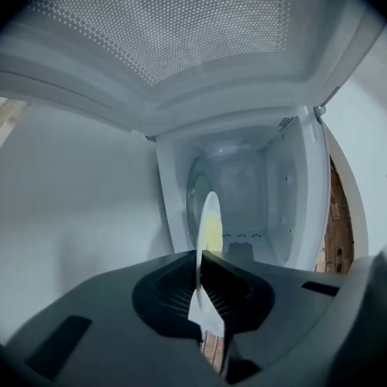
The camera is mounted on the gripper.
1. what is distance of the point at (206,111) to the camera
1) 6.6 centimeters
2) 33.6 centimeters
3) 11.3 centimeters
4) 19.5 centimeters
3) 11.3 centimeters
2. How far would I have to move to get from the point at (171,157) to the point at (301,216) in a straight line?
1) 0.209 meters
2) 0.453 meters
1) 0.209 meters
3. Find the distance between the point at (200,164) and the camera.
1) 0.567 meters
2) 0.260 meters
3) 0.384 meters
2) 0.260 meters
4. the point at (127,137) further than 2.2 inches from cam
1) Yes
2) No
1) Yes
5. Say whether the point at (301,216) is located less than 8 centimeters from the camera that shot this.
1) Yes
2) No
2) No
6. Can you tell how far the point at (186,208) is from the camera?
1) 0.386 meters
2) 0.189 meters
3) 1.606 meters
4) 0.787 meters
2) 0.189 meters
